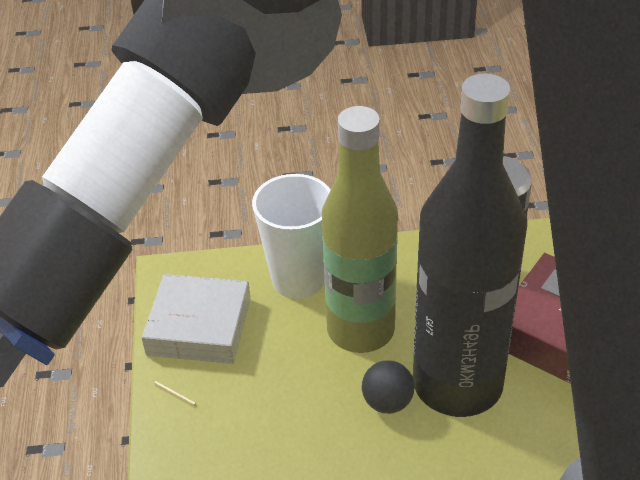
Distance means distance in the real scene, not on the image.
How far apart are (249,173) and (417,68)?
51.1cm

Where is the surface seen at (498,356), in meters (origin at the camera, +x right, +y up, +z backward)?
(0.138, -0.090, -0.800)

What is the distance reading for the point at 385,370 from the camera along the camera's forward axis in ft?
2.703

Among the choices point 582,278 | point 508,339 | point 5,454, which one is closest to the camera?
point 582,278

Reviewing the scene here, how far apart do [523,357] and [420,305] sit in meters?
0.142

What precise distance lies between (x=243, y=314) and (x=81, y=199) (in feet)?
1.495

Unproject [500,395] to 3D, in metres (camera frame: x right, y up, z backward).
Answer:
(0.148, -0.128, -0.852)

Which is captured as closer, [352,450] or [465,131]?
[465,131]

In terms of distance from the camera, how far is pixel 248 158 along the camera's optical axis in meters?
2.187

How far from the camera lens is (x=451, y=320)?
761mm

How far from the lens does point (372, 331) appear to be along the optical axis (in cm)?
87.4

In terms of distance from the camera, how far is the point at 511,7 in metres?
2.559

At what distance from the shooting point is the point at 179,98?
18.78 inches

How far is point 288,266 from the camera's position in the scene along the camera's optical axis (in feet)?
2.960

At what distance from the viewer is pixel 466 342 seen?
775mm

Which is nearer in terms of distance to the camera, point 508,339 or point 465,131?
point 465,131

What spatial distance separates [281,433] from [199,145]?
4.759 feet
